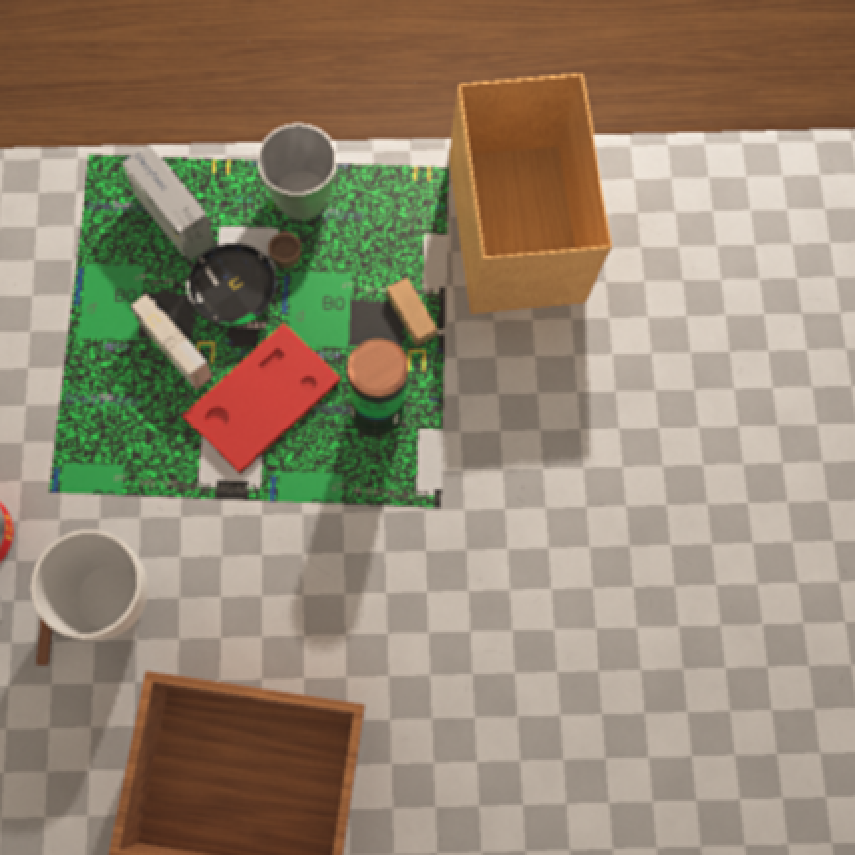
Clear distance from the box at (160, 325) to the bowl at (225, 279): 29 mm
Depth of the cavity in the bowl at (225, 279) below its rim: 21 mm
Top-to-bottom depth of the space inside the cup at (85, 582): 87 mm
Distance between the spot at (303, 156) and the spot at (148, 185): 165 mm
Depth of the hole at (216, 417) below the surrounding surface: 7 mm
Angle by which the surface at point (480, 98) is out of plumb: 0°
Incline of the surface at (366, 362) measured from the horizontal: 0°
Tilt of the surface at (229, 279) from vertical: 90°
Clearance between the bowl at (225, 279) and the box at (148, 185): 14 mm
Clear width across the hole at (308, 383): 16 mm
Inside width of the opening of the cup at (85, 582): 90 mm
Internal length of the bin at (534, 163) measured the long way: 180 mm
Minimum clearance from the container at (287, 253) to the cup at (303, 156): 20 mm
